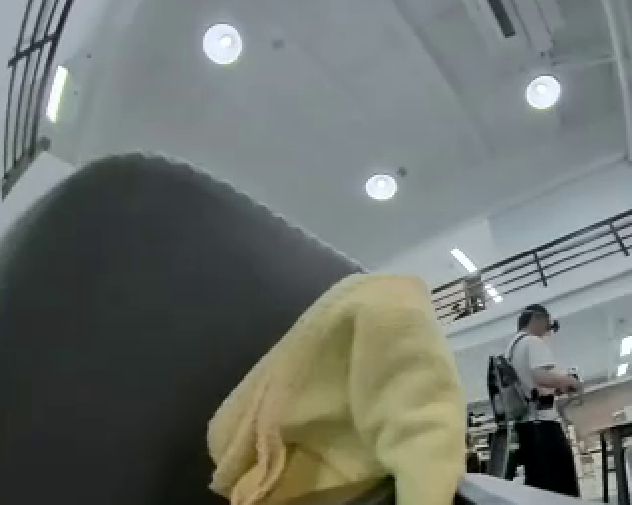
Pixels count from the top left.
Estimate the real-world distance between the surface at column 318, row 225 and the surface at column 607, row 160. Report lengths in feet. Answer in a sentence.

The surface at column 318, row 225 and the surface at column 607, row 160 sit about 20.6 feet from each other.

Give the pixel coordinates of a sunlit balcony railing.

I don't see any sunlit balcony railing in this image.

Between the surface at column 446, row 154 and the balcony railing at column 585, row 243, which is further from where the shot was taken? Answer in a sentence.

Ranking the balcony railing at column 585, row 243 and the surface at column 446, row 154 by depth, the farther comes out as the surface at column 446, row 154.

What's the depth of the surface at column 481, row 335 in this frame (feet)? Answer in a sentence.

The distance from the camera to the surface at column 481, row 335 is 12.8 feet.

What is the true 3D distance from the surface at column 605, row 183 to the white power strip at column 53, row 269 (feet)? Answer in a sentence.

I can't see the white power strip here.

